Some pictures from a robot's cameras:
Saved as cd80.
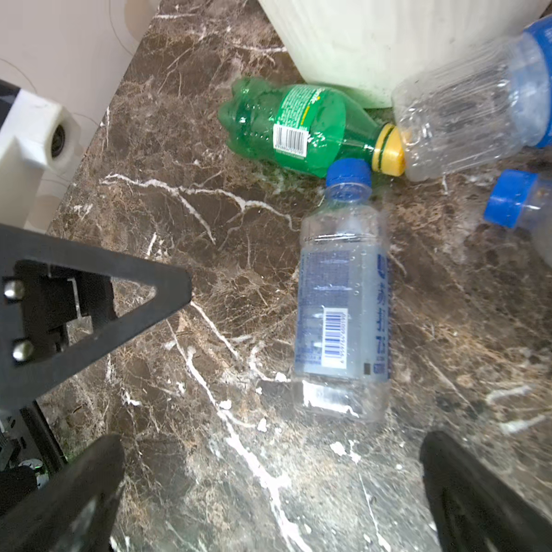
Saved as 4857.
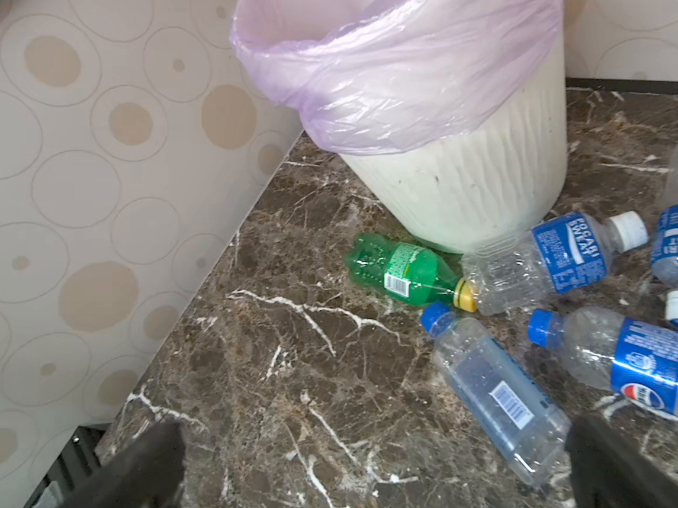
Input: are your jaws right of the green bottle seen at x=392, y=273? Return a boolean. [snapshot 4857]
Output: False
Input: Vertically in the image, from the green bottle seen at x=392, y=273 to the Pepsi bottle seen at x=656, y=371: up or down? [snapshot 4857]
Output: down
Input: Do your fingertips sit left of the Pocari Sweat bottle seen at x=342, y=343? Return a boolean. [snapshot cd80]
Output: True
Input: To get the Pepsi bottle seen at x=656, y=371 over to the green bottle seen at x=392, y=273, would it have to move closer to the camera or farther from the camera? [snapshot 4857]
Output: farther
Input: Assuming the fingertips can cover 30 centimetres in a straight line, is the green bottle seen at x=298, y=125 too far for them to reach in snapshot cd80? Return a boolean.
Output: False
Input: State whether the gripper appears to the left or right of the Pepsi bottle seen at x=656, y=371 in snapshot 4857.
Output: left
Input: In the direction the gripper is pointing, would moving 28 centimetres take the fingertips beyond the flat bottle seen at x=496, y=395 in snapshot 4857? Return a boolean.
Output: True
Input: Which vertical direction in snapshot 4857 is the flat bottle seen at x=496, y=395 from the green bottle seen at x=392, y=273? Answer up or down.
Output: down
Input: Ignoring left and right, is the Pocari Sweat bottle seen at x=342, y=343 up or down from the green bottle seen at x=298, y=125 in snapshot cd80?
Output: down
